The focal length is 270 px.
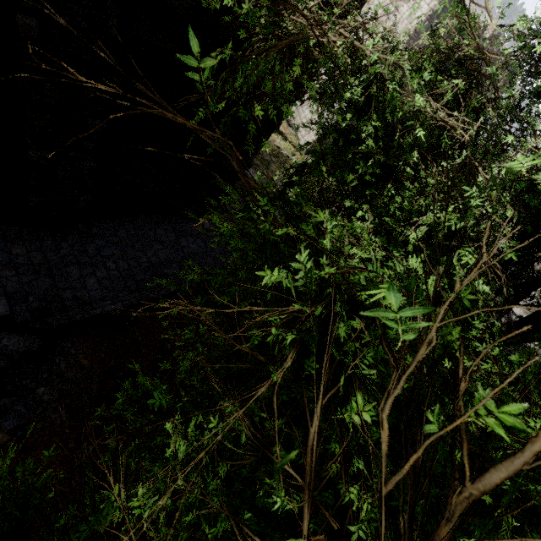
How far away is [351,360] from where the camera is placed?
4.21ft

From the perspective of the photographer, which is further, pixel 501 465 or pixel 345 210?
pixel 345 210

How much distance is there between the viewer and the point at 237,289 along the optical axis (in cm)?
146

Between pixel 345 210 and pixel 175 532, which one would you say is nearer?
pixel 175 532

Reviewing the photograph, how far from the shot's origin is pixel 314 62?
2.86m

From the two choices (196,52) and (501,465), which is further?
(196,52)

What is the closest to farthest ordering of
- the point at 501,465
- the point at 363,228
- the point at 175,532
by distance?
1. the point at 501,465
2. the point at 175,532
3. the point at 363,228

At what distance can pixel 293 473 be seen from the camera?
110 centimetres

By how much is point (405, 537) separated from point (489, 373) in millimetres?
2280

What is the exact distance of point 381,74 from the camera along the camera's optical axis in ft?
9.12

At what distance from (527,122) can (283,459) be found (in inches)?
236

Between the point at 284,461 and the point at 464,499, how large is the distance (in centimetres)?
67

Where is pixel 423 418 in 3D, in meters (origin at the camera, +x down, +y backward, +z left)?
(0.59, -1.09, -0.61)

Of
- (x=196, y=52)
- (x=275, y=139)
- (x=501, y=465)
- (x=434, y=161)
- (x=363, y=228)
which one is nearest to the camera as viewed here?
(x=501, y=465)

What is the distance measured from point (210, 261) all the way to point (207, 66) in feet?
32.1

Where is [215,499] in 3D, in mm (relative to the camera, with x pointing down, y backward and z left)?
(869, -1028, 207)

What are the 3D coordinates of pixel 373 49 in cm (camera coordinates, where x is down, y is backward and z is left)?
(-230, -282, -107)

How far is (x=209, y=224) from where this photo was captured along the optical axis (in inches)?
457

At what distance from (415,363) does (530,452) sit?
380 mm

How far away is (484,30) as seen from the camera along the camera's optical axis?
53.6 ft

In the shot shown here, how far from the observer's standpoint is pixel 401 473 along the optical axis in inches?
28.9

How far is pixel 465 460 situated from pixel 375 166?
2986 mm

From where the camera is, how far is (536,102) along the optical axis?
4.88 m
